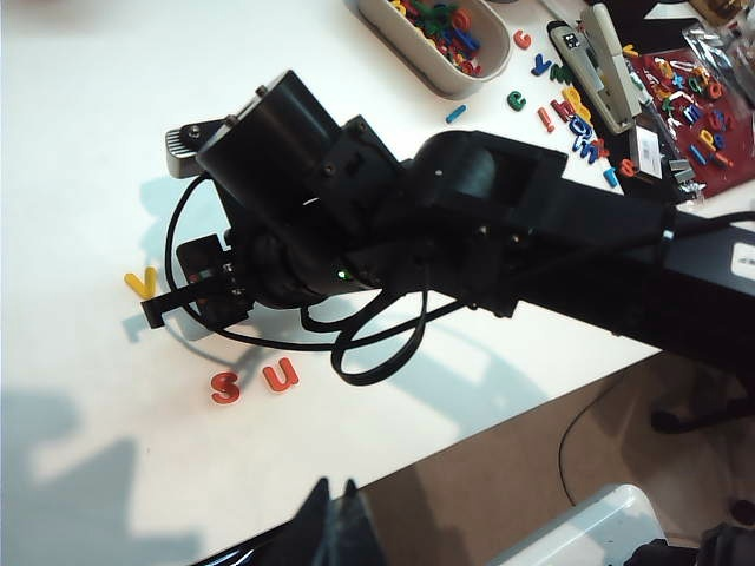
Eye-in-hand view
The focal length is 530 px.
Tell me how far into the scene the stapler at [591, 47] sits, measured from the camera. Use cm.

69.0 centimetres

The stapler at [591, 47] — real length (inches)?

6.1 inches

